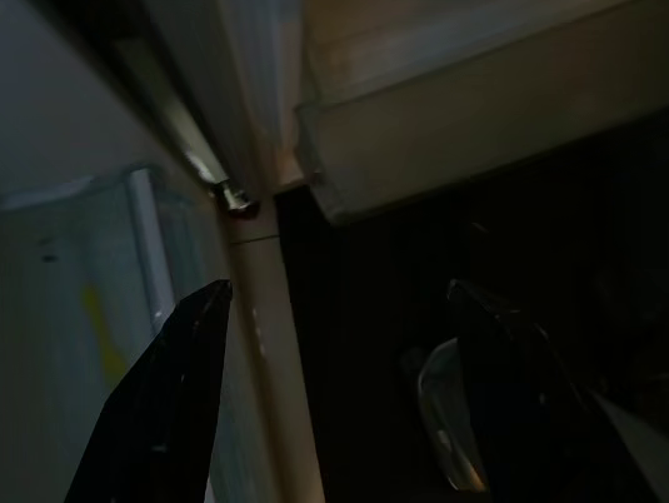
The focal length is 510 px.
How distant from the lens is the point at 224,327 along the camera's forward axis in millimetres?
103

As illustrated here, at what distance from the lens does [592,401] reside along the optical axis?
0.238 ft

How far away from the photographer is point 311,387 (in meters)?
0.77

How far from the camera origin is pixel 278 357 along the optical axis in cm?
74.0

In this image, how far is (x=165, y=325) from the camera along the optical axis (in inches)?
3.42
